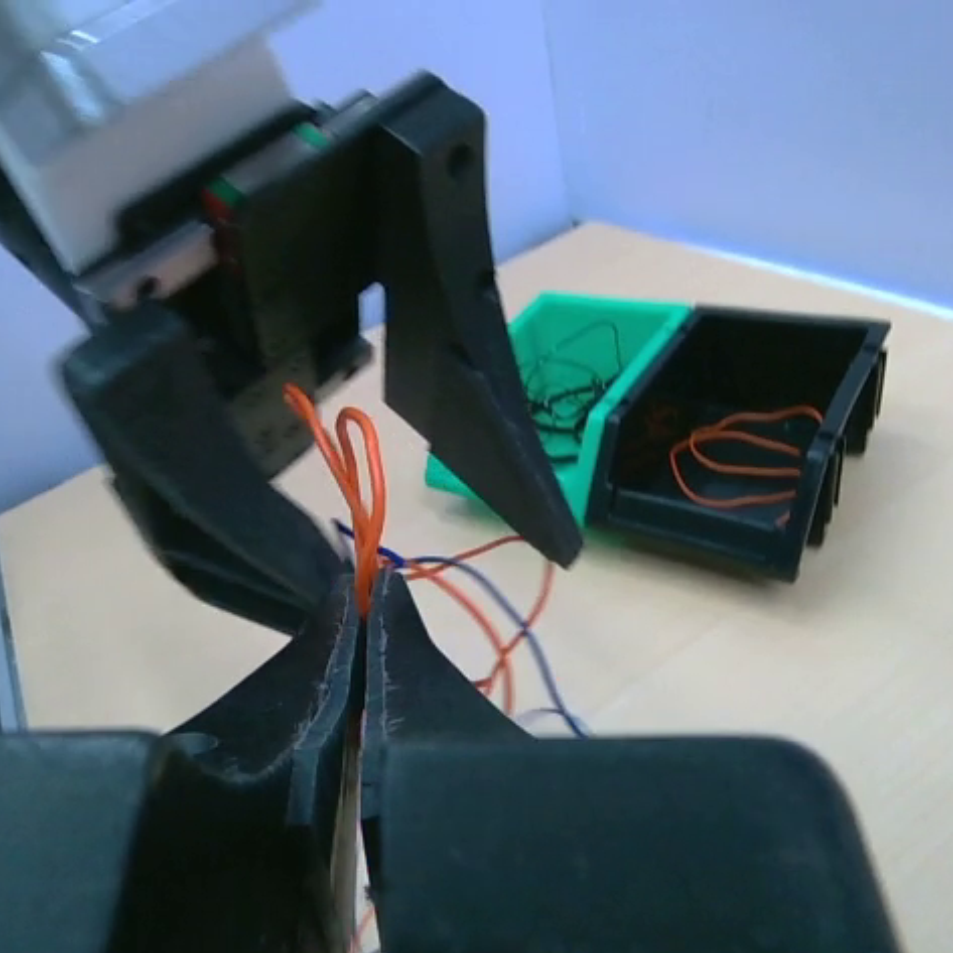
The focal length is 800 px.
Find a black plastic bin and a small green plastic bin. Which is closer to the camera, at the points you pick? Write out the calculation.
Black plastic bin: pixel (732, 361), depth ≈ 53.9 cm
Small green plastic bin: pixel (571, 341), depth ≈ 60.1 cm
Comparison: 53.9 < 60.1
Closer to the camera: black plastic bin
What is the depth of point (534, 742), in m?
0.034
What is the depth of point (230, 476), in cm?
16.3
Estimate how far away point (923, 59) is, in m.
0.529
